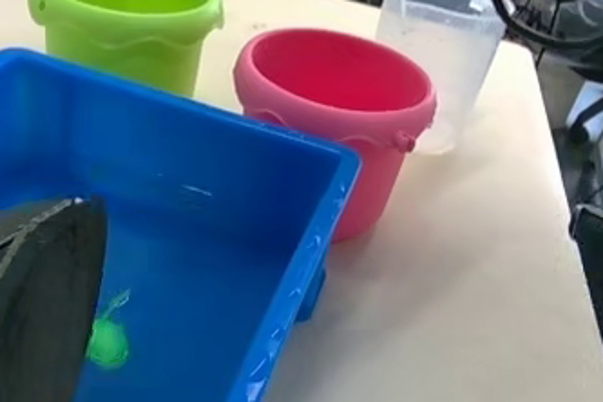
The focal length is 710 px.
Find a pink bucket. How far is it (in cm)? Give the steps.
Pixel: (348, 75)
Edge pixels: (289, 29), (395, 178)
Span in the image = √((395 - 289)² + (178 - 29)²) = 183 px
Physical span ≈ 9.9 cm
Distance = focal length × physical span / span in the image = 710 × 9.9 / 183 = 38.4 cm
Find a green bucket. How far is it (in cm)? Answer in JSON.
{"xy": [127, 22], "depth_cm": 36.3}
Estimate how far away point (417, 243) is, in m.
0.40
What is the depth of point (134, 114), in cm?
33.5
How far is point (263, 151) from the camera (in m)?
0.32
